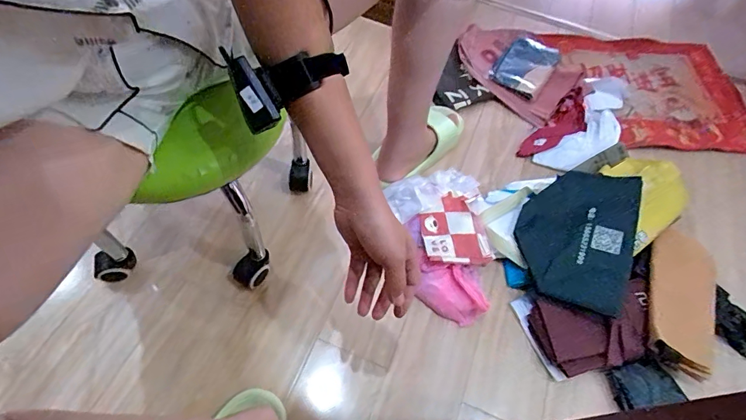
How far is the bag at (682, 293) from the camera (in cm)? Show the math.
Edge pixels: (681, 232), (681, 371)
Real size ~ 25.2 cm
Size in the image = 371 - 232 = 139 px
Focal length ~ 420 px
Depth = focal length * real size / size in the image = 420 * 25.2 / 139 = 76.1 cm
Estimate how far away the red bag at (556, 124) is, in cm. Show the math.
Edge pixels: (582, 87), (519, 157)
Real size ~ 21.8 cm
Size in the image = sqrt((582 - 519)**2 + (157 - 87)**2) = 94 px
Depth = focal length * real size / size in the image = 420 * 21.8 / 94 = 97.4 cm
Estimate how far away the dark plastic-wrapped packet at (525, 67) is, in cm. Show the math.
Edge pixels: (539, 41), (509, 89)
Real size ~ 14.0 cm
Size in the image = sqrt((539 - 509)**2 + (89 - 41)**2) = 57 px
Depth = focal length * real size / size in the image = 420 * 14.0 / 57 = 103.2 cm
